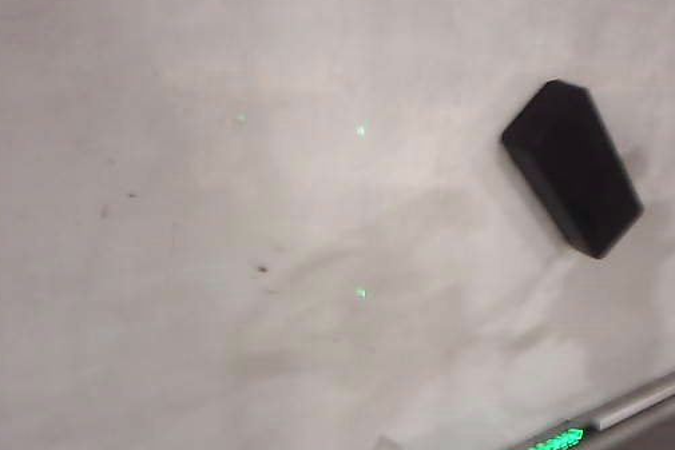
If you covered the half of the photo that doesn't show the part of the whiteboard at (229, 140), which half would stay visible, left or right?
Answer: Left.
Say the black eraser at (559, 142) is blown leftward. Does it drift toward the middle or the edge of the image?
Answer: The middle.
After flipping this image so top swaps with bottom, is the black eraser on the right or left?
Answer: Right.
